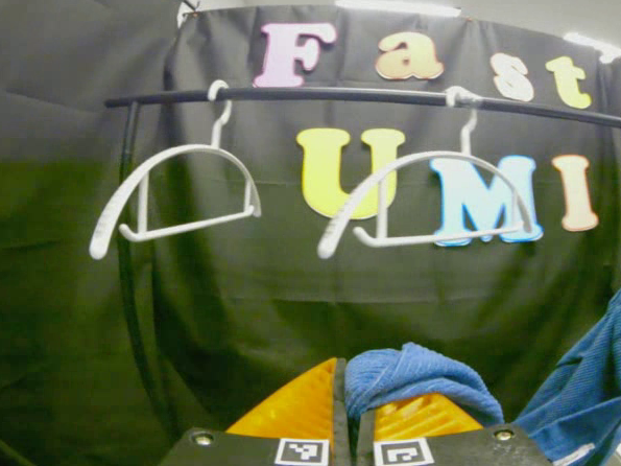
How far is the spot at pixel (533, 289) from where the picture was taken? ~820 mm
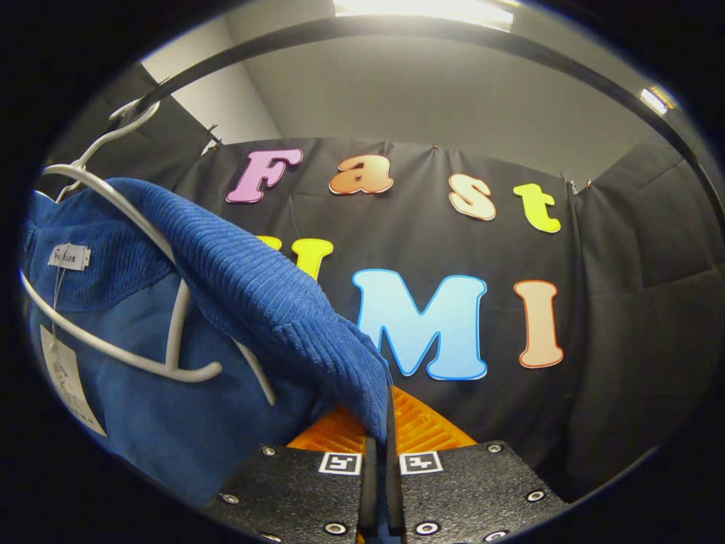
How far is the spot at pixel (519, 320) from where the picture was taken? ~555 mm
